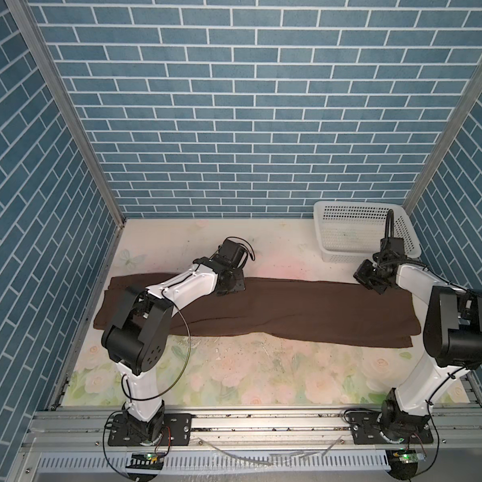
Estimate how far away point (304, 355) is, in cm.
88.2
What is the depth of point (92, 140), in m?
0.994
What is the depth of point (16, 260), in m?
0.710
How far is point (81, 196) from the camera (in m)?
1.001
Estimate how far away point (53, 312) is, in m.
0.846
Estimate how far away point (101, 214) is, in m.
1.134
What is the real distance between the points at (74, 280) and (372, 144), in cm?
108.5
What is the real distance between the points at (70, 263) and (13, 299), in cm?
23.8
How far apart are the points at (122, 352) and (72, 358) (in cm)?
56.5
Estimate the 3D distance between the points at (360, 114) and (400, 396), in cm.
79.6
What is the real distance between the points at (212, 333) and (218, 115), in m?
0.674
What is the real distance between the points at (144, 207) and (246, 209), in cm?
42.3
